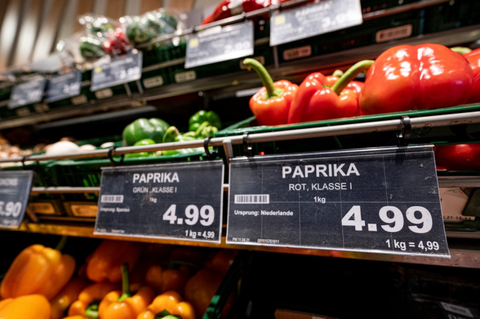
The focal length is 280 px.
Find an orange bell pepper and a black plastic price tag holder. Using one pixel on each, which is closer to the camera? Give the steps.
Orange bell pepper: at (112, 260), depth ≈ 36.4 cm
Black plastic price tag holder: at (340, 201), depth ≈ 19.9 cm
Comparison: 19.9 < 36.4
Answer: black plastic price tag holder
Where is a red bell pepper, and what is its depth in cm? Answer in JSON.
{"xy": [415, 80], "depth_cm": 23.3}
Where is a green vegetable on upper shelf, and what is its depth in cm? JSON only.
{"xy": [145, 131], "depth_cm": 41.5}
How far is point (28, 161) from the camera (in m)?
0.33
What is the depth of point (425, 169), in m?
0.19
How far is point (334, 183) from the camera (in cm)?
20.2
